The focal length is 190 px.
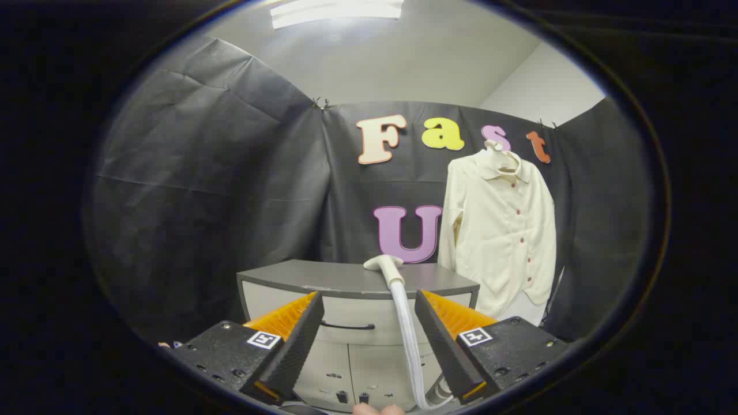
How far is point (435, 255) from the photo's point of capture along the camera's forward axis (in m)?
0.81

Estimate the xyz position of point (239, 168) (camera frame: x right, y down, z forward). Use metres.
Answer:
(-0.426, -0.170, 0.474)

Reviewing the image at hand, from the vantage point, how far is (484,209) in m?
0.47

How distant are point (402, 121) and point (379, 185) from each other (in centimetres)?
43.4

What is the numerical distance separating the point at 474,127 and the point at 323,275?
1.14 m

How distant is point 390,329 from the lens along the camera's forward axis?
30.3cm

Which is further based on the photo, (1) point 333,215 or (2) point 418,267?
(1) point 333,215

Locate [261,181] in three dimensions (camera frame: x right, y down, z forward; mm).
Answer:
(-393, -134, 571)

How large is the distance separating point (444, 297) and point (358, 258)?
0.58m

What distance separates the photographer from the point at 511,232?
0.44m

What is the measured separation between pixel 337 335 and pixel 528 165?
84.1 cm

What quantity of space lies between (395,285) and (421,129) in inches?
36.06

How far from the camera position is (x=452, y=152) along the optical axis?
0.86 m

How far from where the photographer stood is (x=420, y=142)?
0.88m

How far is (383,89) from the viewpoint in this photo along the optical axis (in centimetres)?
193.5

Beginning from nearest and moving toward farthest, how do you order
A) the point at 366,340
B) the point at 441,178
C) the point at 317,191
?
the point at 366,340
the point at 317,191
the point at 441,178

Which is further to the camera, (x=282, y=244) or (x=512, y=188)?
(x=282, y=244)

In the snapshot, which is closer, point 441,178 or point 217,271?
point 217,271

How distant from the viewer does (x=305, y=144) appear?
2.567 feet

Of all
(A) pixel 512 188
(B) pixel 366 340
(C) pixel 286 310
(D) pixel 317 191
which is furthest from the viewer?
(D) pixel 317 191

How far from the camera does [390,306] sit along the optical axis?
305 mm

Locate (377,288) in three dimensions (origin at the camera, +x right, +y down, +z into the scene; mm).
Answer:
(8, 157, 329)

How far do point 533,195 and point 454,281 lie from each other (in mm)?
457
